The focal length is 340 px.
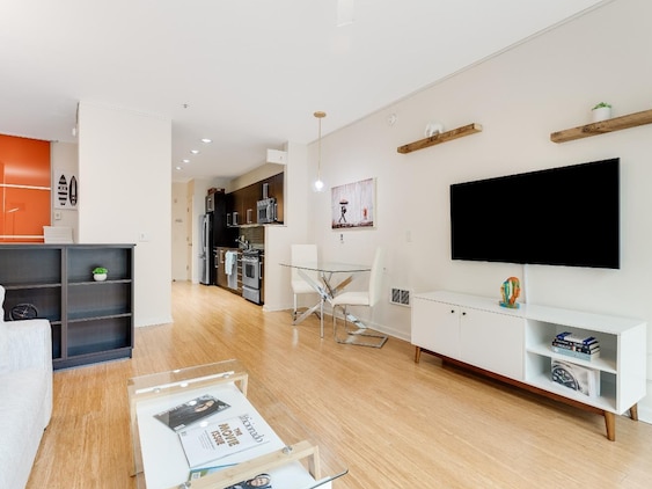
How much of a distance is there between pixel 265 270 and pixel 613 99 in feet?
14.3

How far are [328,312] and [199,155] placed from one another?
3.75m

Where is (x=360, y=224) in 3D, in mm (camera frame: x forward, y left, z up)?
(4417, -447, 262)

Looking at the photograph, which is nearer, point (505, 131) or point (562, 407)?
point (562, 407)

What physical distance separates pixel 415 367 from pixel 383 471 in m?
1.42

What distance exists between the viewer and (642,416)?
2.12 metres

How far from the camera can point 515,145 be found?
279cm

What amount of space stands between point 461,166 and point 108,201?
3875 millimetres

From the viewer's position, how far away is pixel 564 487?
1.54 meters

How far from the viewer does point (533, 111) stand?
2.67m

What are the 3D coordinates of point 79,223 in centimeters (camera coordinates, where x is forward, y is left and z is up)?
(384, 277, 24)

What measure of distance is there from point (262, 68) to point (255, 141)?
2.38 m

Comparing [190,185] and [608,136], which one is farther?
[190,185]

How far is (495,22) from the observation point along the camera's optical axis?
2482mm

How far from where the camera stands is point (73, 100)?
3767 millimetres

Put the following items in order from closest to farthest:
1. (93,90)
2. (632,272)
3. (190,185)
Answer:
1. (632,272)
2. (93,90)
3. (190,185)

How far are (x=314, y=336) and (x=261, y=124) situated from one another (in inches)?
112

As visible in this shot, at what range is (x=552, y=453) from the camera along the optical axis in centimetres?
179

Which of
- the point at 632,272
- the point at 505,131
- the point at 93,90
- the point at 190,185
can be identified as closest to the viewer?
the point at 632,272

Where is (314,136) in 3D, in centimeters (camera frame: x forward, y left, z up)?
(515, 17, 162)

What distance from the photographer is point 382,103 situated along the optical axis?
3.96m

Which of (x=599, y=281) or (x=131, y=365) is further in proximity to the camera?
(x=131, y=365)

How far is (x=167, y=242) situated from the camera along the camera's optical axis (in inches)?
170
